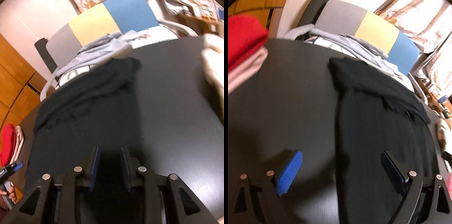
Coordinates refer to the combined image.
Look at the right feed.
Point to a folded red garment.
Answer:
[229,51]

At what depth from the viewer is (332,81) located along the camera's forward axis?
25.1 cm

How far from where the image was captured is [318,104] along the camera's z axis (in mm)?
191

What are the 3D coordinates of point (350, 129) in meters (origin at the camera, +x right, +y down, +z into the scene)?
(0.018, 0.028, 0.170)

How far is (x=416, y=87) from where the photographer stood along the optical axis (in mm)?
890

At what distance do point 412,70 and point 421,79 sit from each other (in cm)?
19.2

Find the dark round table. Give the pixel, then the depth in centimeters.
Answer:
(293, 96), 18.1 centimeters

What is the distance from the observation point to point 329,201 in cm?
10.1

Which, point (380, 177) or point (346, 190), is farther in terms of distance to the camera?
point (380, 177)

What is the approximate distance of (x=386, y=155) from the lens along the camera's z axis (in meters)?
0.094

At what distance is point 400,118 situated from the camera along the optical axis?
0.245m

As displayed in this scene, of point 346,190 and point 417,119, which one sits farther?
point 417,119

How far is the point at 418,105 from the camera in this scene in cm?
33.7

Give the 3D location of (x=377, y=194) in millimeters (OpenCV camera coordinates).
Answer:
(57, 122, 115)

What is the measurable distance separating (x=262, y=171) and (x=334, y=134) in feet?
0.406

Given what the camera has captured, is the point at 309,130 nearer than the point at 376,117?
Yes

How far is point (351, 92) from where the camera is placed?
0.215 m

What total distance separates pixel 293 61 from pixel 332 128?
215 millimetres

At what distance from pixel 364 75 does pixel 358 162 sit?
0.210 m

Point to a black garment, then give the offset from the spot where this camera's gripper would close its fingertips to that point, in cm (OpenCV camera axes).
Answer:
(377, 120), offset (7.5, -2.8, 7.7)
